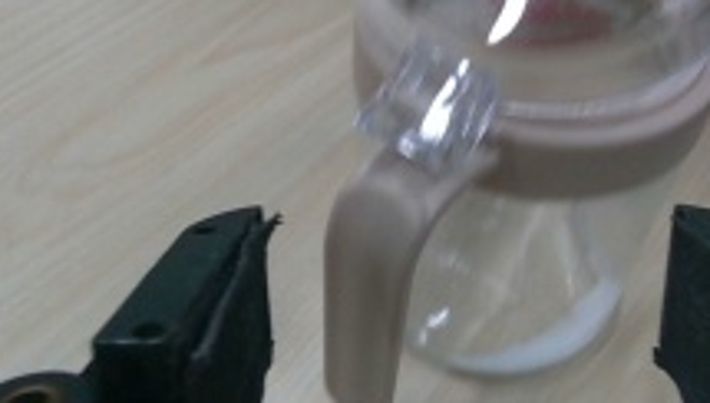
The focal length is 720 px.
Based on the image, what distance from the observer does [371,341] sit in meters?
0.14

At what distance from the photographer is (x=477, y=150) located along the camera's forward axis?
12.7cm

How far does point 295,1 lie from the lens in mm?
316

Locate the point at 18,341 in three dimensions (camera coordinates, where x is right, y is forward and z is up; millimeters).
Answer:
(-91, 202, -38)

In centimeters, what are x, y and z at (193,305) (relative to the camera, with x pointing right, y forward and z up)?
(-1.7, 7.7, -1.1)

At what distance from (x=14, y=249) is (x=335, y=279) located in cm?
13.4

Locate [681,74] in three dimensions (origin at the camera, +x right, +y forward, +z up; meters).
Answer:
(0.063, 0.134, 0.025)

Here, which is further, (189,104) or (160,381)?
(189,104)

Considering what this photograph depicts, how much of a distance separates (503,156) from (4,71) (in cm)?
22.3

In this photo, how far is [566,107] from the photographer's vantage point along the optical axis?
0.414 ft

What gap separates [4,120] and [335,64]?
0.12 metres

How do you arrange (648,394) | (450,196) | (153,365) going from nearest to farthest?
(153,365)
(450,196)
(648,394)

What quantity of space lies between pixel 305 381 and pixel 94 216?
8.9 cm

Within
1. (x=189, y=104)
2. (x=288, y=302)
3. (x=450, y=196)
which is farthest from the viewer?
(x=189, y=104)

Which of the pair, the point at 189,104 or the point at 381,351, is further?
the point at 189,104

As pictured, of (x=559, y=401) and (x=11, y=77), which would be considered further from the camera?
(x=11, y=77)

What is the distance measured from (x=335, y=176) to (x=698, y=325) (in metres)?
0.17

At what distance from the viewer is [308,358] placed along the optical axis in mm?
199

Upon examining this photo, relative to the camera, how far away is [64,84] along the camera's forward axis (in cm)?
27.5

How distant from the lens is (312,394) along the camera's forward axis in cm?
19.2

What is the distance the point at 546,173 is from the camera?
12.9 centimetres

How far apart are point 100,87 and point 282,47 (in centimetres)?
7.1

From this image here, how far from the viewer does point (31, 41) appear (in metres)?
0.29
